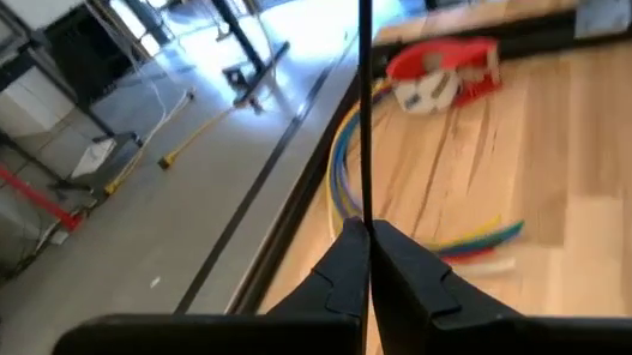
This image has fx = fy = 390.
Prompt: Check whether the spot at (44, 62) lies at a greater depth than the spot at (13, 110). Answer yes or no.
Response: No.

Prompt: Which is farther from the spot the photo was taken from, the spot at (67, 323) or the spot at (380, 179)?
Response: The spot at (67, 323).

Prompt: what is distance of the spot at (239, 263) to the camera
Spell it out.
Response: One hundred seventy-three centimetres.

